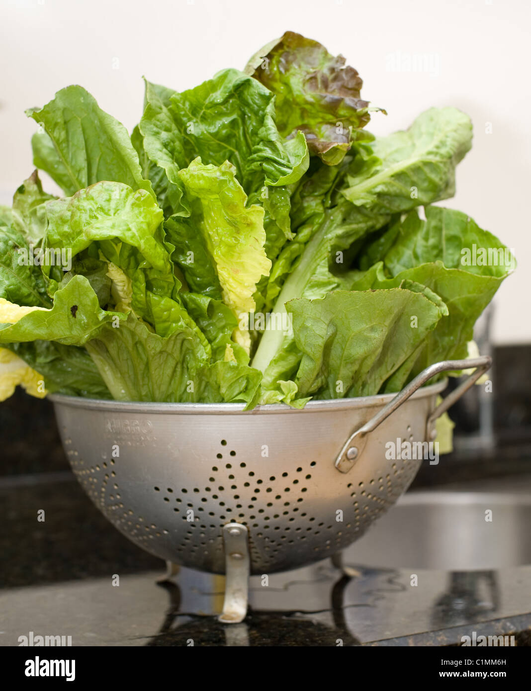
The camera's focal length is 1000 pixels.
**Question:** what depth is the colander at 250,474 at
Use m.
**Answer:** 0.648 metres

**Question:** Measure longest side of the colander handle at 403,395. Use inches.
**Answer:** 4.8 inches

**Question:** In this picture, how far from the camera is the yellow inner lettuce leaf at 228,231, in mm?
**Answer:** 633 millimetres

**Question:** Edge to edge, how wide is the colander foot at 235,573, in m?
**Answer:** 0.017 metres

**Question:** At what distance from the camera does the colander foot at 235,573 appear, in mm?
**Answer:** 688 millimetres

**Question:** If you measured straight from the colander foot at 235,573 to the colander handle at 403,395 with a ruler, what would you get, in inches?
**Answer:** 6.7 inches

